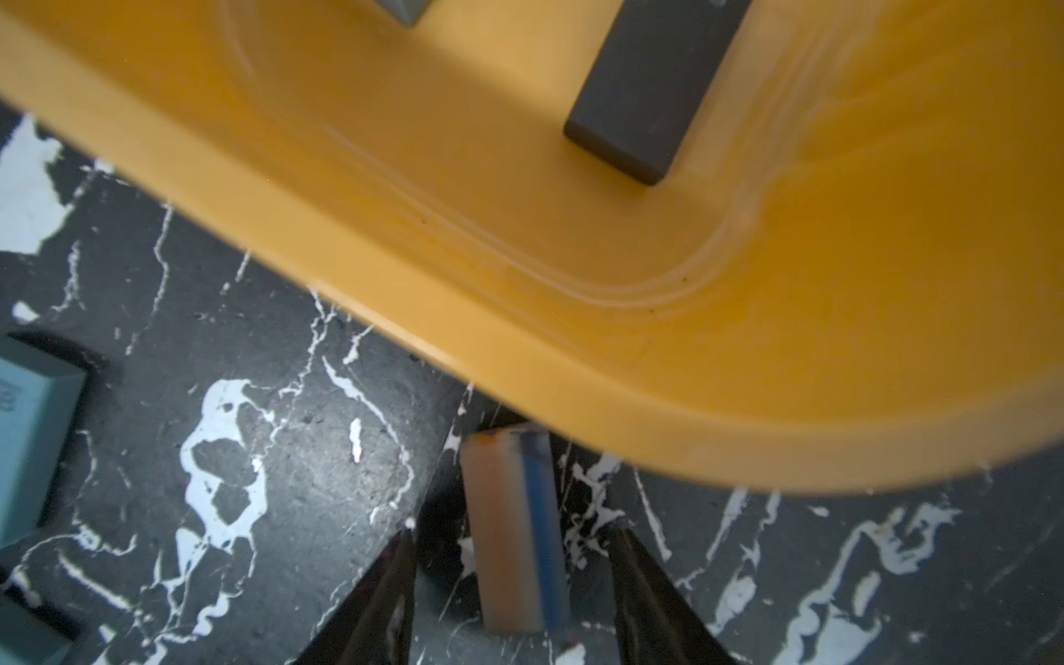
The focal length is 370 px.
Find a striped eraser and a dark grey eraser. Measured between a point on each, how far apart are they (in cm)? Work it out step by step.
Striped eraser: pixel (507, 469), depth ~ 8.4 cm
Dark grey eraser: pixel (666, 42), depth ~ 8.0 cm
Difference in the image plane ~ 9.3 cm
Depth difference = 8.4 - 8.0 = 0.4 cm
Total distance = sqrt(difference in the image plane**2 + depth difference**2) = sqrt(9.3**2 + 0.4**2) = 9.3 cm
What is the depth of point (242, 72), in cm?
8.0
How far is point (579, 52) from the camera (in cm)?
8.8
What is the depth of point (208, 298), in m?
0.096
